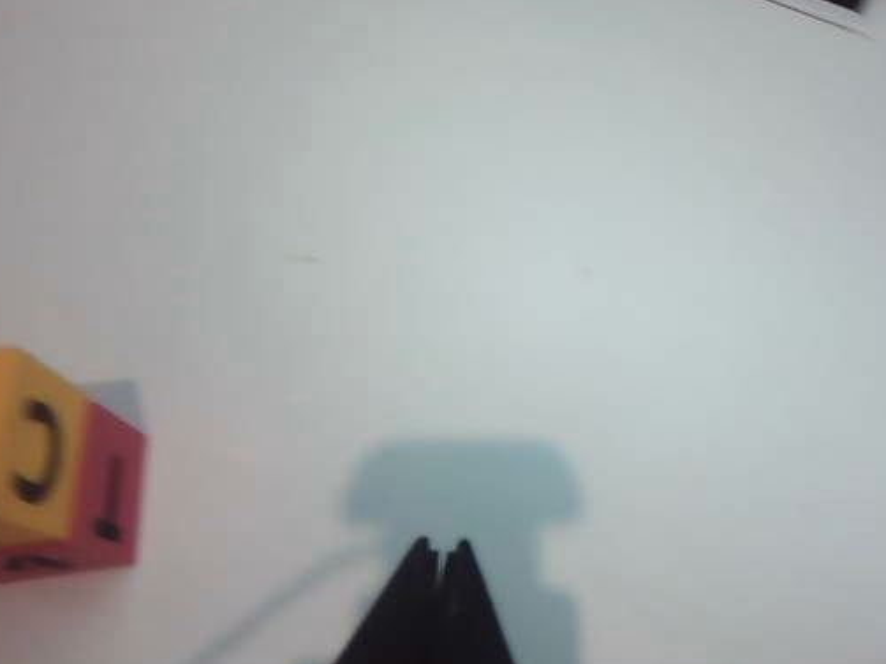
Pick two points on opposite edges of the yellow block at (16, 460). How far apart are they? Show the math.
Physical size ≈ 5.8 cm
Edge pixels: (15, 542), (18, 350)
Apparent size = √((18 − 15)² + (542 − 350)²) = 192 px
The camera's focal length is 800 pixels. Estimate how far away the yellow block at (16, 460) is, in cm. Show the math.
Depth = focal length × physical size ÷ apparent size = 800 × 5.8 ÷ 192 = 24.2 cm
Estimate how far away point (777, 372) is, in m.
0.35
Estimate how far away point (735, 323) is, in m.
0.36
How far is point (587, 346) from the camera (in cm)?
35.2
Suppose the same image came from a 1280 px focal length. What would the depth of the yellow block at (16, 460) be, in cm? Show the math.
Depth = focal length × physical size ÷ apparent size = 1280 × 5.8 ÷ 192 = 38.7 cm
